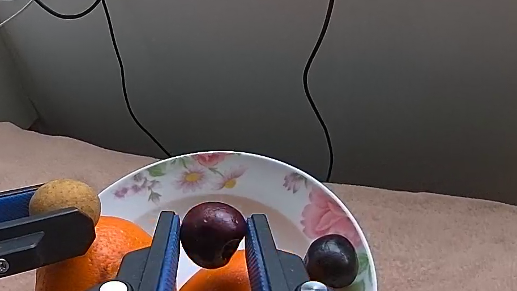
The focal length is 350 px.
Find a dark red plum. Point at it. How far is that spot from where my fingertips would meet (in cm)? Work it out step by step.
Where the fingertips would meet: pixel (211, 231), depth ≈ 12.9 cm
Dark red plum: pixel (213, 234), depth ≈ 11.1 cm
Ahead = object depth − fingertip depth = 11.1 − 12.9 = -1.8 cm
Right of the fingertips ≈ 0.1 cm
Down from the fingertips ≈ -0.4 cm
Straight-line distance = √(ahead² + right² + down²) = √((-1.8)² + 0.1² + (-0.4)²) = 1.8 cm
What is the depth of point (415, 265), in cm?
17.1
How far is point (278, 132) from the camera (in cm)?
39.7
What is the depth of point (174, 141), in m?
0.476
